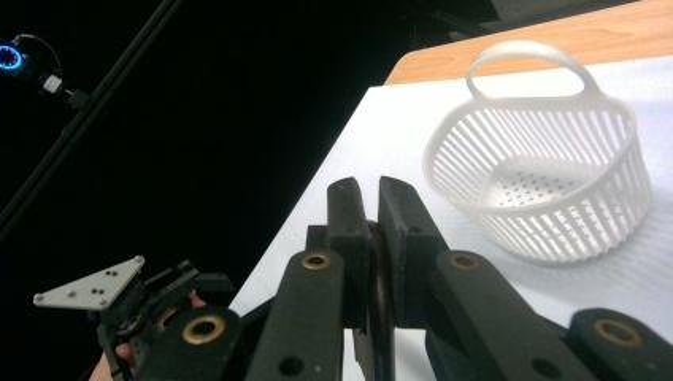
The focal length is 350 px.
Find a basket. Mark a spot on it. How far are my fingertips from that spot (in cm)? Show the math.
Where the fingertips would meet: at (363, 210), depth: about 11.2 cm
Basket: at (534, 164), depth: about 31.2 cm
Forward = object depth - fingertip depth = 31.2 - 11.2 = 20.0 cm
Right of the fingertips: about 17.1 cm
Down from the fingertips: about -3.0 cm
Straight-line distance = sqrt(forward^2 + right^2 + down^2) = sqrt(20.0^2 + 17.1^2 + (-3.0)^2) = 26.5 cm
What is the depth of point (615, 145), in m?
0.233
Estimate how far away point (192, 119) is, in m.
1.098
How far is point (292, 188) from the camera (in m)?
1.339
